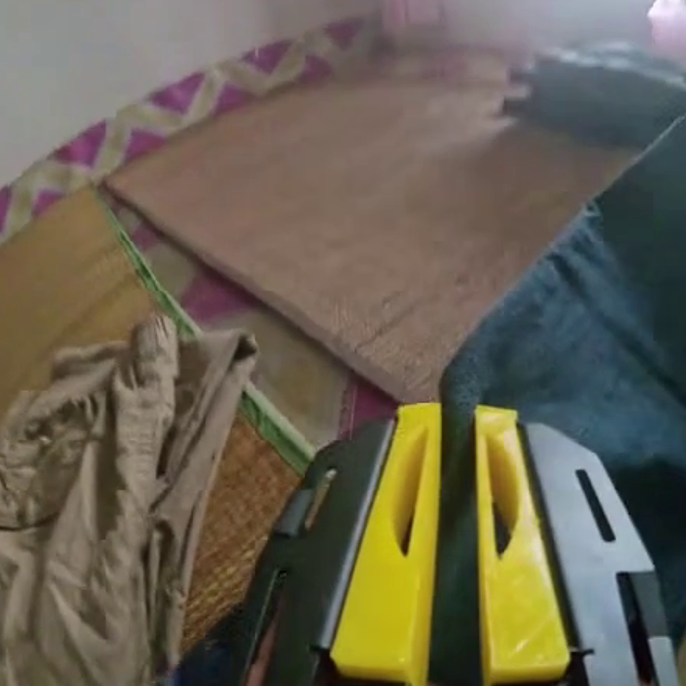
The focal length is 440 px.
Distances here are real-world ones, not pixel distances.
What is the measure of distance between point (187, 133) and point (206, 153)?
0.45 metres

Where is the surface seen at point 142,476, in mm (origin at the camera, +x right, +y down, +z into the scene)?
(-151, 91, 303)

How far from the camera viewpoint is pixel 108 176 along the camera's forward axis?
141.3cm

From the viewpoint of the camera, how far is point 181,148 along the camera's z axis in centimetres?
131.9

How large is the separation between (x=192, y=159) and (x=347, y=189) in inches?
26.61

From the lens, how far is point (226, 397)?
388 millimetres

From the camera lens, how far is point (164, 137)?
1.59 metres

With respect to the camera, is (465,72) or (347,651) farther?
(465,72)

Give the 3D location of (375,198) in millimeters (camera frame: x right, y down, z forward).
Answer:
(42, -219, 656)

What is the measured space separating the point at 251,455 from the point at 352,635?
30.5cm

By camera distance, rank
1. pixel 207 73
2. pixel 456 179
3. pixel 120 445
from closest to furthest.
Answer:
pixel 120 445 < pixel 456 179 < pixel 207 73

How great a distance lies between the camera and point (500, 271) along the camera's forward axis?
451mm

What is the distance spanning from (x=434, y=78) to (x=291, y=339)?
1.15 metres

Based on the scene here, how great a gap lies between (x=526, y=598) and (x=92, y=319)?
70.9 cm

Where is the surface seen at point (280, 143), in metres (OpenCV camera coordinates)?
(-0.166, -0.473, 1.022)

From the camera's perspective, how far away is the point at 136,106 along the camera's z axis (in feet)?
4.95

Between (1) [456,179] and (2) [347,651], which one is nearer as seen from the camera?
(2) [347,651]

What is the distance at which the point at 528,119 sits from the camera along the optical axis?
79.1 centimetres

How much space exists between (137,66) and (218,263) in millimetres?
1393

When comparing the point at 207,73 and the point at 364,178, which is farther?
the point at 207,73

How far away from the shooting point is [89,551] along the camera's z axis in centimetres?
25.8

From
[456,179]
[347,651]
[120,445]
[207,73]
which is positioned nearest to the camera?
[347,651]

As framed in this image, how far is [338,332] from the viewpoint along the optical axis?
1.449ft
